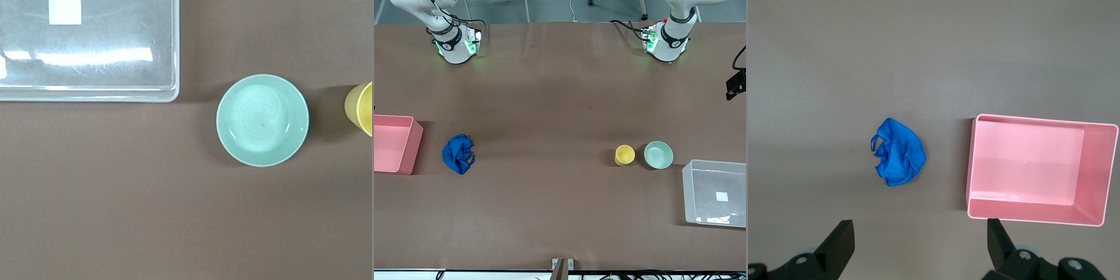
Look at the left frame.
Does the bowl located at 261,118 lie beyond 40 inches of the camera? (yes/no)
no
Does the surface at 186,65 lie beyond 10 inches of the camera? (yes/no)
yes
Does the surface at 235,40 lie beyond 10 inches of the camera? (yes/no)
yes
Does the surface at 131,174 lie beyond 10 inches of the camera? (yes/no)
yes
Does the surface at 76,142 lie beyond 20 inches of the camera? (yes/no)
yes
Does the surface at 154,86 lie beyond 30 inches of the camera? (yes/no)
no
